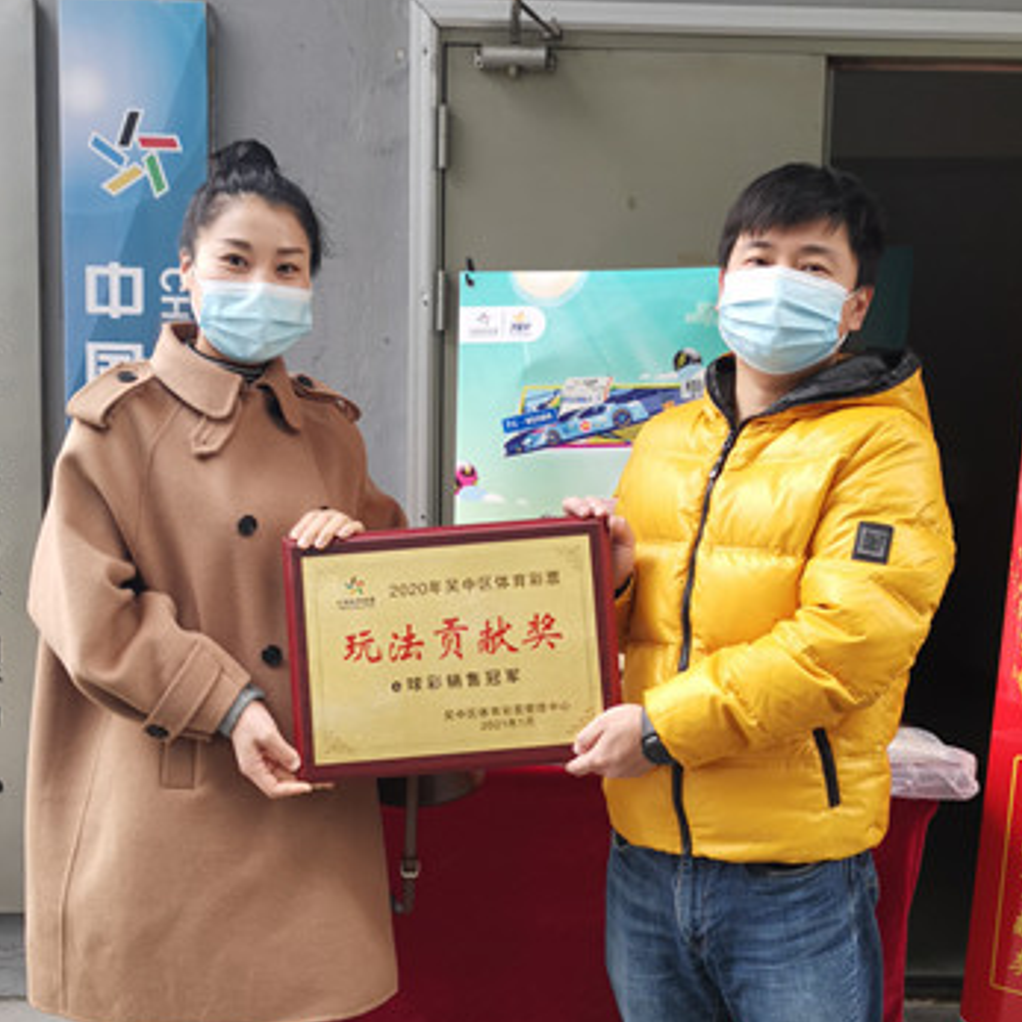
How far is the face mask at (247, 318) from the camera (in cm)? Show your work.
Edges: (197, 323), (312, 323)
Real span ≈ 14.0 cm
Apparent span = 312 - 197 = 115 px
Focal length ≈ 1530 px
Distance = focal length * real span / apparent span = 1530 * 14.0 / 115 = 186.3 cm
